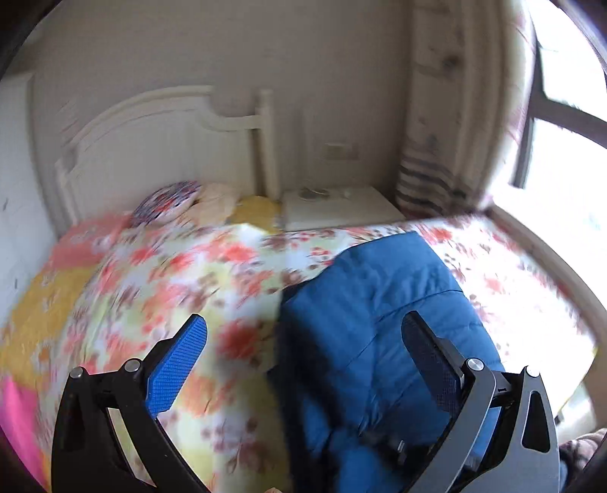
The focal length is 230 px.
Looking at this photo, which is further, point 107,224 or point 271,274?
point 107,224

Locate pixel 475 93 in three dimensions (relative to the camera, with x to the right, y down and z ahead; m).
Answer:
(0.604, -0.557, 0.513)

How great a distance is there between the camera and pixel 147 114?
2.752ft

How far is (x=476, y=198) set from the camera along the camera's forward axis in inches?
23.46

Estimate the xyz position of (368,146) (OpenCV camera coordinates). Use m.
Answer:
(0.346, -0.563, 1.140)

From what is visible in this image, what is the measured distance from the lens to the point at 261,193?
1.190 m

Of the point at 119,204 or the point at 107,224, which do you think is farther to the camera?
the point at 119,204

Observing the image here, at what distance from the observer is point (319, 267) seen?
0.478 m

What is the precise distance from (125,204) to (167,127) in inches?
21.26

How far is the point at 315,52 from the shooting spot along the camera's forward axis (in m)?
0.831

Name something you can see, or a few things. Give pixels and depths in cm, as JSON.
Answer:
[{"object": "bed", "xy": [213, 273], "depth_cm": 42.3}]

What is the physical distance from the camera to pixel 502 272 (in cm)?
41.8

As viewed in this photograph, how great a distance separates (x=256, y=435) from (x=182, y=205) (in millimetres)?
870

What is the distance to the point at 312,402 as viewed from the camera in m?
0.189

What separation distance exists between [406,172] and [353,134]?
1.143 ft

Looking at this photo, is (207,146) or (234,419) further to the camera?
(207,146)

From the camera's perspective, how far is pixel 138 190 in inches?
41.51

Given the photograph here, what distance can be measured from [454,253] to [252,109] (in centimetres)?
104.4
